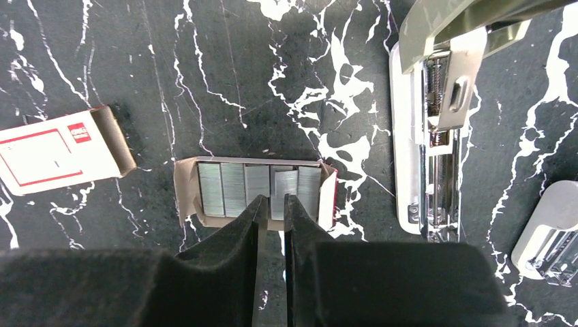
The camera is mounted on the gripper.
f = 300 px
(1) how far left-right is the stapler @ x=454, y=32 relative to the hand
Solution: About 57mm to the right.
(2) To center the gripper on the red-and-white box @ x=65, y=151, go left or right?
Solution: For the red-and-white box @ x=65, y=151, it's left.
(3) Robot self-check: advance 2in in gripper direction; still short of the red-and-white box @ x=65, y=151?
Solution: no
